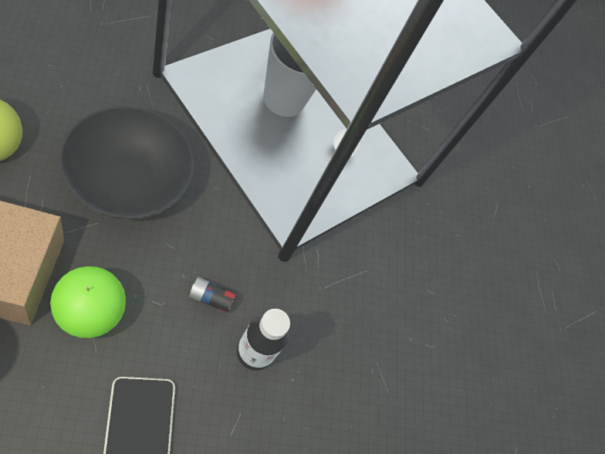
Camera-to-pixel [466, 25] range? Say it as you would aloud.
Sixty-nine centimetres

Camera-to-pixel [285, 326] range? Say it as you would aloud.
Sixty-eight centimetres

Camera-to-bottle at pixel [264, 340] range? Say it as you would aloud.
Sixty-nine centimetres

Camera-to-battery at pixel [212, 294] range? Say it as you would aloud.
Seventy-seven centimetres

Camera-to-pixel [292, 150] range? Say it as you would aloud.
Ninety-one centimetres

Camera-to-pixel [281, 438] range? Say it as you would aloud.
Seventy-four centimetres

the depth at pixel [603, 303]? Say it as you would aloud.
Ninety-four centimetres

